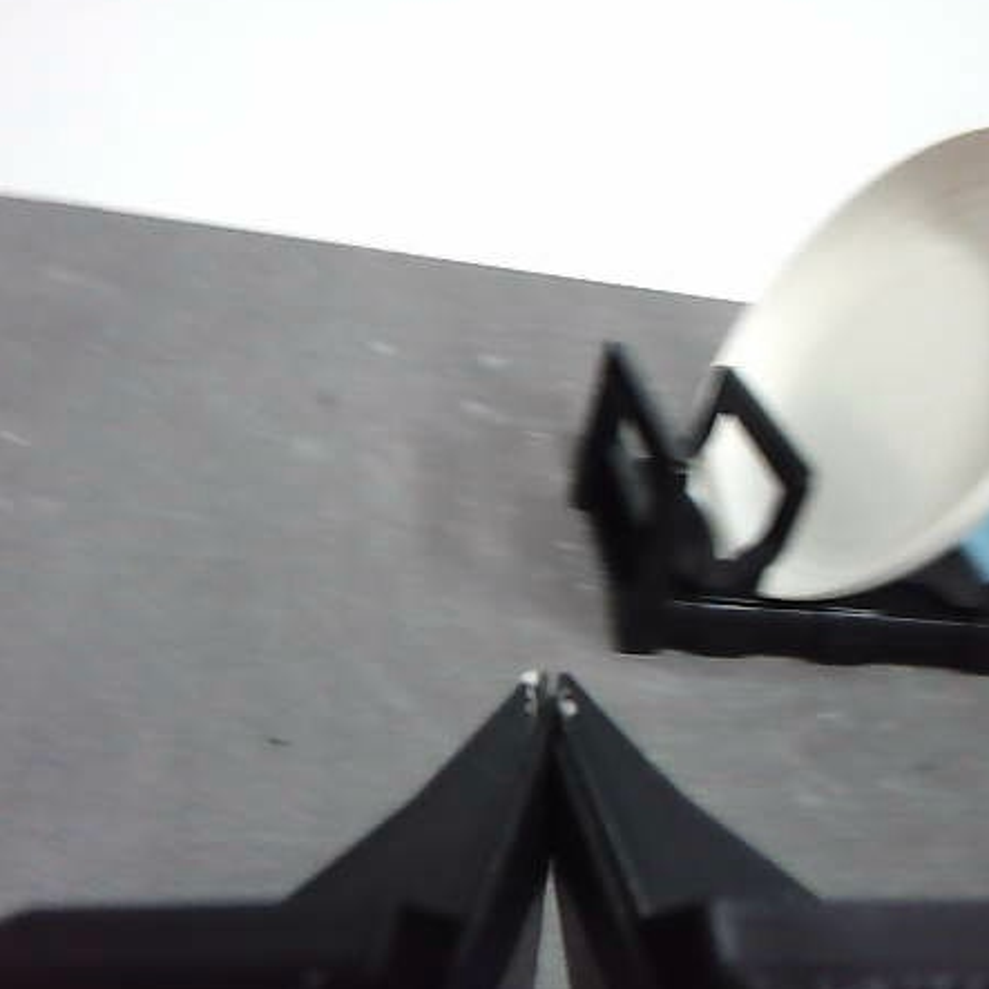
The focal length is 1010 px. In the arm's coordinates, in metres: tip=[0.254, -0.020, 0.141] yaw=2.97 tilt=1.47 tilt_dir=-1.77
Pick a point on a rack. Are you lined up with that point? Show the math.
Rack: pixel (682, 597)
Going straight down, the gripper lands: below the picture
Error right in the picture ≈ 0.074 m
Error up in the picture ≈ 0.222 m
Picture right, in the arm's axes = (cos(yaw), sin(yaw)) = (cos(2.97), sin(2.97)) = (-0.985, 0.171)
Picture up, in the arm's axes = (-sin(yaw), cos(yaw)) = (-0.171, -0.985)
Move = error right · picture right + error up · picture up = 0.074 · (-0.985, 0.171) + 0.222 · (-0.171, -0.985) = (-0.111, -0.206) m
Goal = tip + move = (0.254, -0.020) + (-0.111, -0.206) = (0.143, -0.226) m
Distance to move = √((-0.111)² + (-0.206)²) = 0.234 m
Lined up (within 0.02 m)? 0.234 ≥ 0.02, so no
